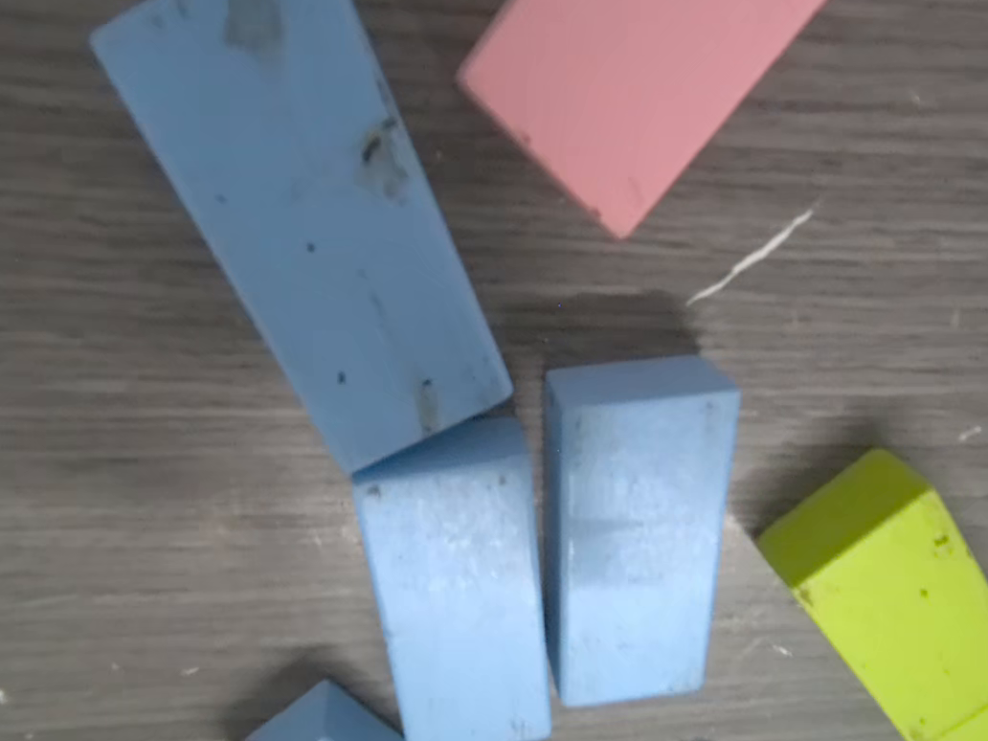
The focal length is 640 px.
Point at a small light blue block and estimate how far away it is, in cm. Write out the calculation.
Position in the image: (447, 499)
Edges: (378, 604), (538, 574)
Size in the image = √((538 − 378)² + (604 − 574)²) = 163 px
Actual size ≈ 2.6 cm
Depth = focal length × actual size / size in the image = 640 × 2.6 / 163 = 10.2 cm
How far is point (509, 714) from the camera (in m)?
0.118
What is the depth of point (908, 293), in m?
0.109
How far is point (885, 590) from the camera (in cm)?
11.6
